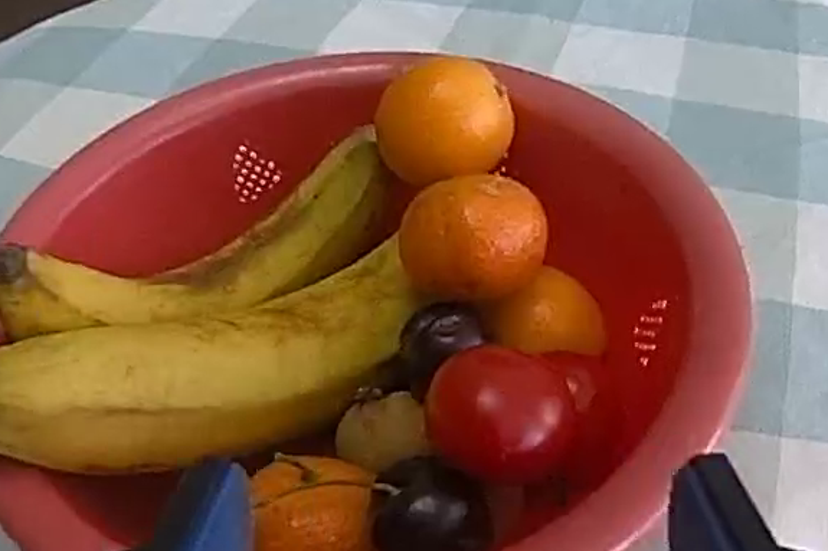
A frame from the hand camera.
1. If the red bowl @ (x=686, y=258) were pushed directly toward the centre of the photo, which way would it move in the image, left or right? Format: JSON
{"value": "left"}
2. Bucketing x into two bins where bin 0 is the right half, which does the part of the red bowl @ (x=686, y=258) fall in, column 0 or column 1? Format: JSON
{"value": "column 0"}
3. With image rows numbered from the top starting at zero, is the row number of the red tomato @ (x=501, y=416) smaller than that of the orange @ (x=444, y=121)? Format: JSON
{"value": "no"}
